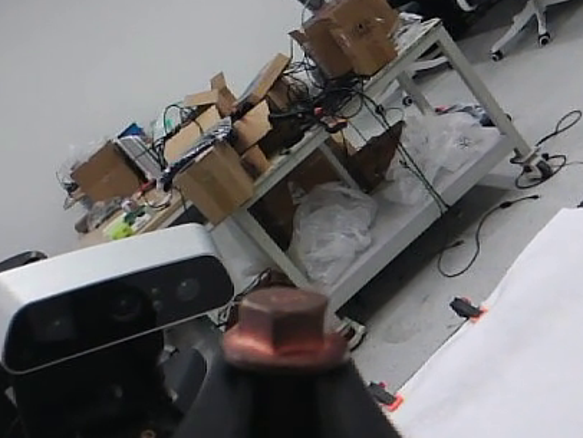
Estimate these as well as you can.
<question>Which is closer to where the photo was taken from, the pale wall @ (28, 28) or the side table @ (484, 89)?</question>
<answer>The side table.</answer>
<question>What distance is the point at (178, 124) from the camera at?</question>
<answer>300 centimetres.</answer>
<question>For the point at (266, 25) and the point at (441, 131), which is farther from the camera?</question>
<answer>The point at (266, 25).</answer>
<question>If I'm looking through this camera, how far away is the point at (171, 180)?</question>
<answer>236 centimetres.</answer>
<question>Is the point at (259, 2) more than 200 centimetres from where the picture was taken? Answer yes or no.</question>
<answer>Yes.</answer>
